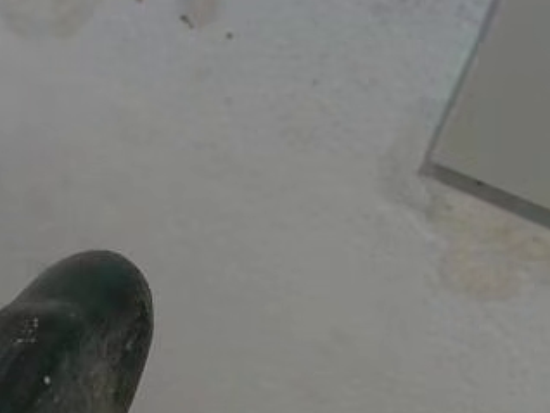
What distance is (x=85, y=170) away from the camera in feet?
1.416

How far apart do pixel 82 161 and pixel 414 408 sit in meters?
0.242

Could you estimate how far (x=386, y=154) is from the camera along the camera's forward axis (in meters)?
0.348

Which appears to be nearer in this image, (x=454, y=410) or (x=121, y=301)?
(x=121, y=301)

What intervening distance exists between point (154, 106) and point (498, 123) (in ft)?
0.625

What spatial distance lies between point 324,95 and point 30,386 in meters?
0.304

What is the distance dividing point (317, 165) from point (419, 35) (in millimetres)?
83

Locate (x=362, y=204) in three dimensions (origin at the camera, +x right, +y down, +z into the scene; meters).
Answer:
(0.045, 0.000, 0.358)

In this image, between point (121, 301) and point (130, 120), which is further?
point (130, 120)

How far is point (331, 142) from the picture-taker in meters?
0.360

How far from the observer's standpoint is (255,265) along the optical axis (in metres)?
0.391

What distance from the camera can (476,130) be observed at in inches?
12.84

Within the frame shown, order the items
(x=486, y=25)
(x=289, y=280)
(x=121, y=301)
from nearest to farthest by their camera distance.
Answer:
(x=121, y=301) < (x=486, y=25) < (x=289, y=280)

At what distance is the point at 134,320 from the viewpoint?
9.6cm

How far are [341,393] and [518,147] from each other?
16.3 centimetres

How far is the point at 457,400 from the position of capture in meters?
0.353

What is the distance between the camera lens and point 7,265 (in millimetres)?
473

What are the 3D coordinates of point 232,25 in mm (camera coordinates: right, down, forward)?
(-22, -95, 374)

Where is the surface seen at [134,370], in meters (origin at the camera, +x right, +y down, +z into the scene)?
(-0.020, 0.023, 0.098)

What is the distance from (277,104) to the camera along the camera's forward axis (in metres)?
0.370

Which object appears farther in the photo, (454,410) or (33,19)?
(33,19)

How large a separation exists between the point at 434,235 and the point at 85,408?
0.284 meters

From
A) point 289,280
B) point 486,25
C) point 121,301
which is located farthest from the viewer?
point 289,280
